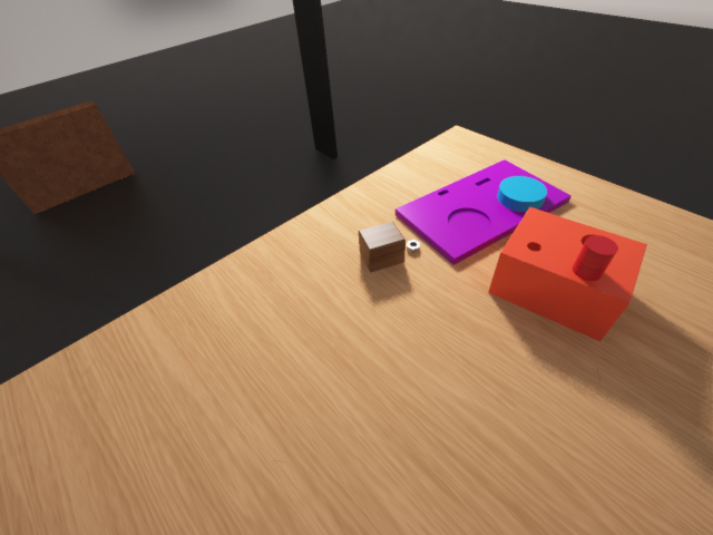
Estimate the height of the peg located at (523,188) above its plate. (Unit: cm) 1.4
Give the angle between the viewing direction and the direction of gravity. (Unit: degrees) 44
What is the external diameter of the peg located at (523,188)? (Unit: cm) 5.1
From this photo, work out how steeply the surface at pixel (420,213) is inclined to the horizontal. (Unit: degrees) 0
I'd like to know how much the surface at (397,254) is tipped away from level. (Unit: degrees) 90
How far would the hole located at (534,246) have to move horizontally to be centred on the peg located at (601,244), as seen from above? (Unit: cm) 4.3
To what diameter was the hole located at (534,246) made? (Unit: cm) 1.2
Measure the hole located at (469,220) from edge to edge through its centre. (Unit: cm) 4.7
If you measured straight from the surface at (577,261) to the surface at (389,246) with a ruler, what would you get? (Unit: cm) 15.8
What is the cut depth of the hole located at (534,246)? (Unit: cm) 0.8
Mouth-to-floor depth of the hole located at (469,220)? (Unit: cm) 0.4
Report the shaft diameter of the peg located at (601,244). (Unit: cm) 2.1
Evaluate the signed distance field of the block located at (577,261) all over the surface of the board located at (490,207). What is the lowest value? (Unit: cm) 1.7
